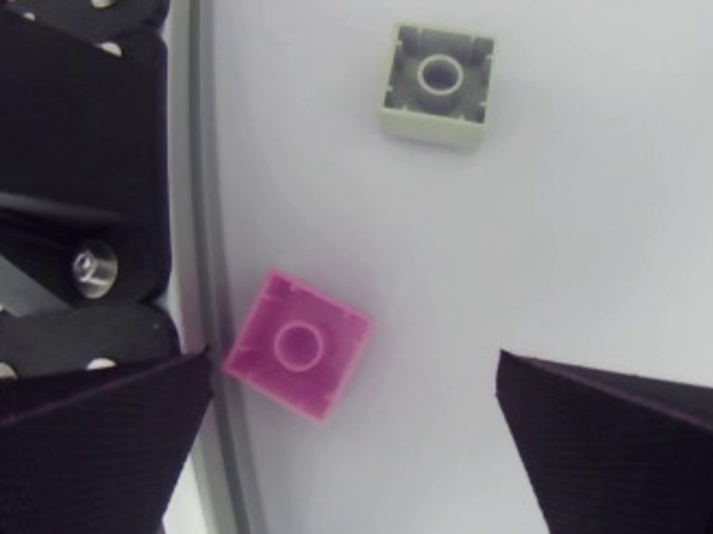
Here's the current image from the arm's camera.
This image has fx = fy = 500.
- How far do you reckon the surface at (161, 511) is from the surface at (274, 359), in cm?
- 6.0 cm
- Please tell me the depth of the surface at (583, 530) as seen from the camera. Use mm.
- 69 mm
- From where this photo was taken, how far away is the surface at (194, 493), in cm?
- 11.1 cm
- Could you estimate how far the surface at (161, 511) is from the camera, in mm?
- 82 mm
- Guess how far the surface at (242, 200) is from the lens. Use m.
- 0.160 m
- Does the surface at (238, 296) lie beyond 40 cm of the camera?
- no
